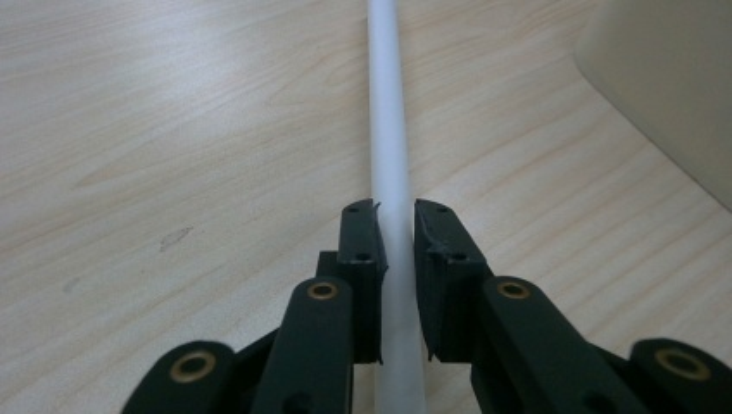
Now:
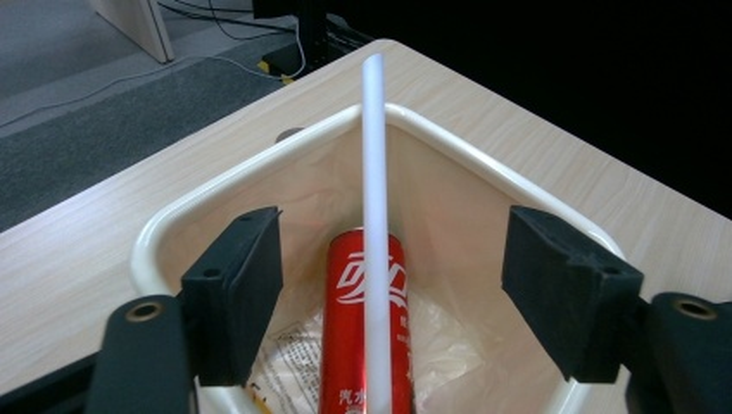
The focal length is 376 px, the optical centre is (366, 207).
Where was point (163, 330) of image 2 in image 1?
on the gripper
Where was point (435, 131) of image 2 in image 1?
out of view
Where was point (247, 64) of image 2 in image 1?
out of view
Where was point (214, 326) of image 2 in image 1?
on the gripper
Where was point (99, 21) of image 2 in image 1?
out of view
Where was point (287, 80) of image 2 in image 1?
out of view
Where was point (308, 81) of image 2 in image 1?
out of view
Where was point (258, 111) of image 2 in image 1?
out of view
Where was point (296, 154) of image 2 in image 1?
out of view
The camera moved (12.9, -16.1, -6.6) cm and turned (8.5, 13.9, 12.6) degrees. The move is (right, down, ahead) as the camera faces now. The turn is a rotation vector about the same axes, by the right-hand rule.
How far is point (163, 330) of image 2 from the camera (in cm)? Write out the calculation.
Same point in image 1: it moves with the camera, so can't triangulate
Estimated depth ~ 5.9 cm
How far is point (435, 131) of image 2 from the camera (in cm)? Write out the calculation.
Same point in image 1: out of view, so can't triangulate
Estimated depth ~ 20.1 cm
